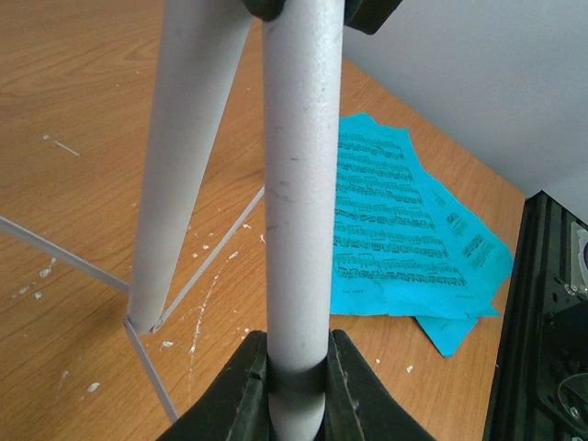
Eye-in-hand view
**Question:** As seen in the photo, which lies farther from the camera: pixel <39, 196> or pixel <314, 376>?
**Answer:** Farther: pixel <39, 196>

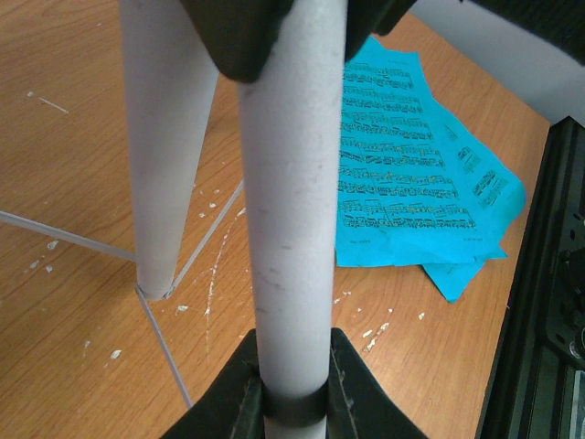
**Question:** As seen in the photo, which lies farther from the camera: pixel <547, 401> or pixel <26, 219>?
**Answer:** Farther: pixel <547, 401>

